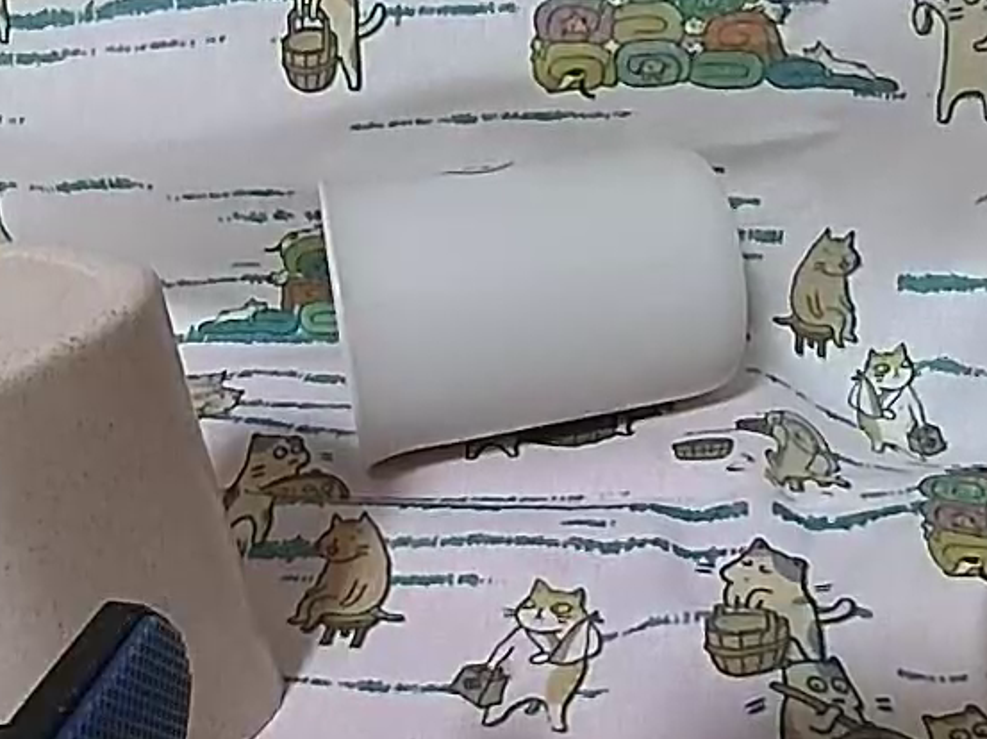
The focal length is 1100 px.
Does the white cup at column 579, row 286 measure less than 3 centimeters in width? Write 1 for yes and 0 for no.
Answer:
0
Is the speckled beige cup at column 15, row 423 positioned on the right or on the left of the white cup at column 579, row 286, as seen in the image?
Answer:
Left.
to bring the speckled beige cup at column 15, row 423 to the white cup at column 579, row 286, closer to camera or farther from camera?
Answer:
Farther.
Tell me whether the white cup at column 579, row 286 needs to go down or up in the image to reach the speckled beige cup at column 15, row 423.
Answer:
Down.
